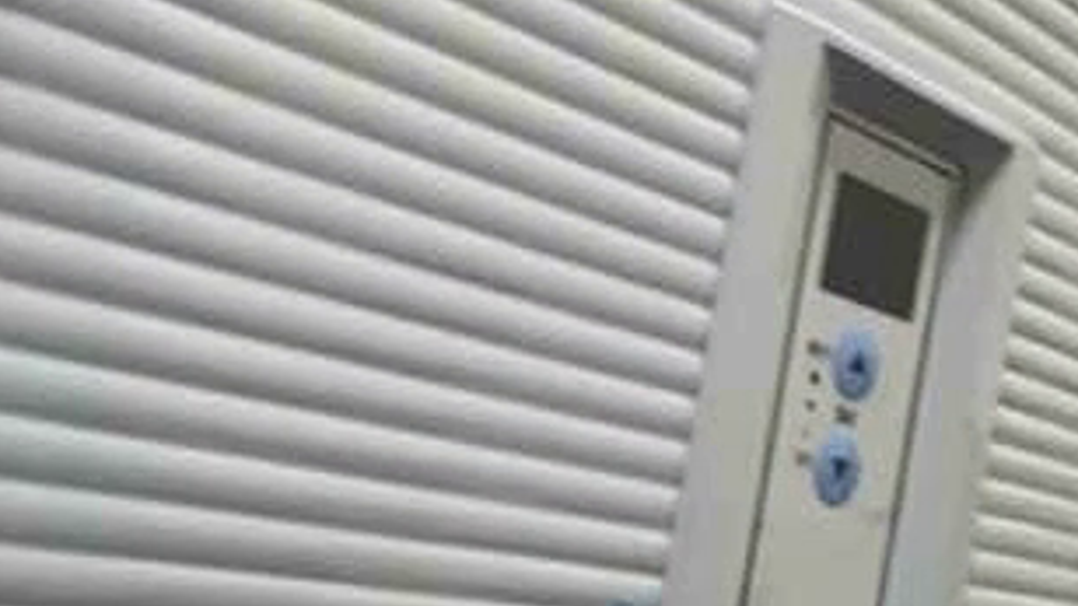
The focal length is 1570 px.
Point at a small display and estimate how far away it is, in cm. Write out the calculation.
Location: (873, 253)
Opposite edges: (865, 304), (884, 190)
Size in pixels = √((884 - 865)² + (304 - 190)²) = 116 px
Physical size ≈ 2.0 cm
Depth = focal length · physical size / size in pixels = 1570 · 2.0 / 116 = 27.1 cm
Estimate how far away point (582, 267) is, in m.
0.226
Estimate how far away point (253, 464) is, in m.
0.195
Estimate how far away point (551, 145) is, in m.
0.220
